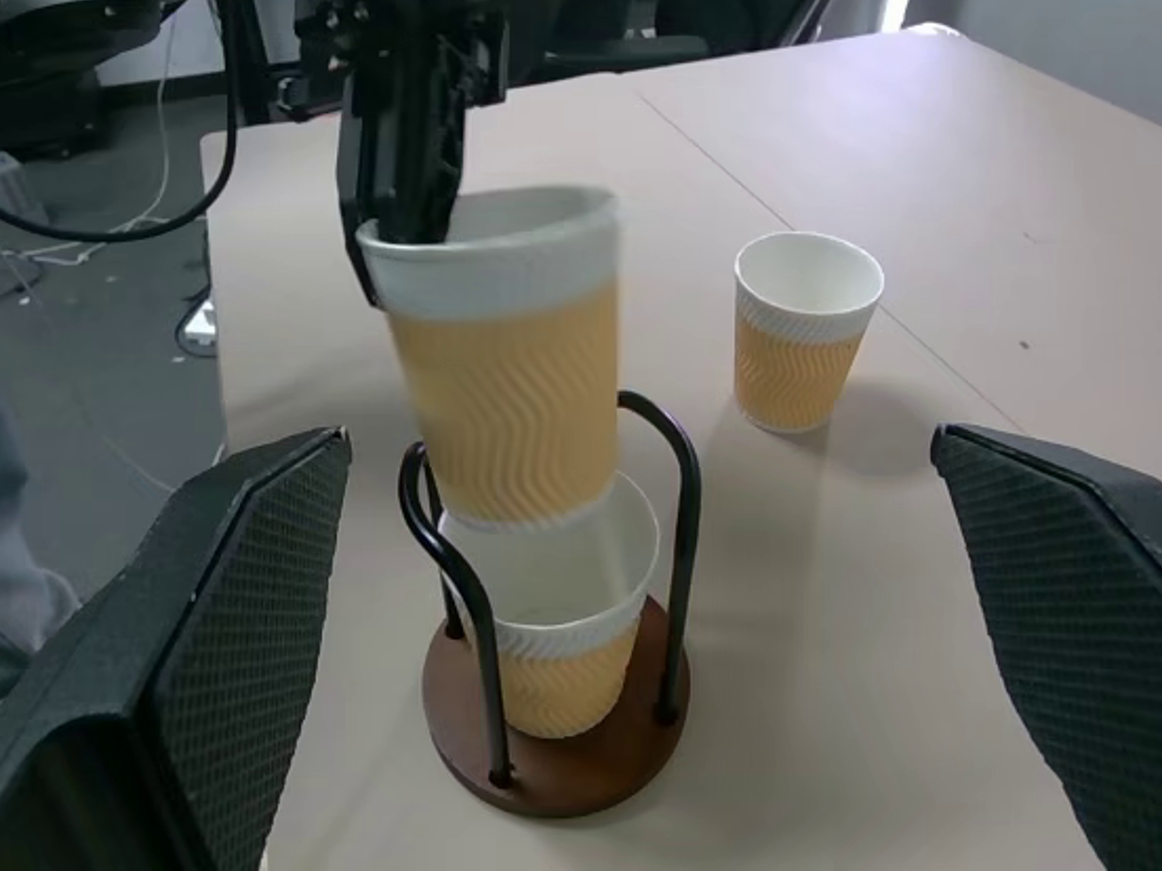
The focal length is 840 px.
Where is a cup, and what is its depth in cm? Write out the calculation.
Pixel: (809, 291)
Opposite edges: (809, 234), (809, 428)
Size in the image = 428 − 234 = 194 px
True size ≈ 9.8 cm
Distance = focal length × true size / size in the image = 840 × 9.8 / 194 = 42.4 cm
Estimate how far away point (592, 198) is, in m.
0.22
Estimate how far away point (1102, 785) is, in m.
0.07
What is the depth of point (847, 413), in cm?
43.3
